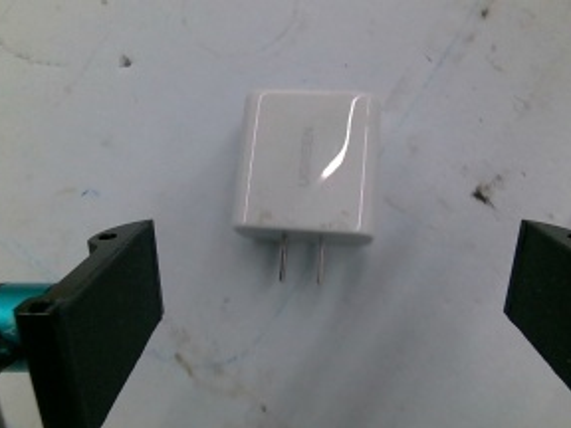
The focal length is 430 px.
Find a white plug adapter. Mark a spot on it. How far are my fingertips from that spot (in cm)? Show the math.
Where the fingertips would meet: at (332, 266), depth ≈ 11.4 cm
White plug adapter: at (312, 145), depth ≈ 14.2 cm
Ahead = object depth - fingertip depth = 14.2 - 11.4 = 2.8 cm
Right of the fingertips ≈ -0.4 cm
Down from the fingertips ≈ -3.8 cm
Distance = √(ahead² + right² + down²) = √(2.8² + (-0.4)² + (-3.8)²) = 4.7 cm
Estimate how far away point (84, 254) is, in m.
0.172
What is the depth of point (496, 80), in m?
0.168
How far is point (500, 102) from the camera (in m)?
0.167
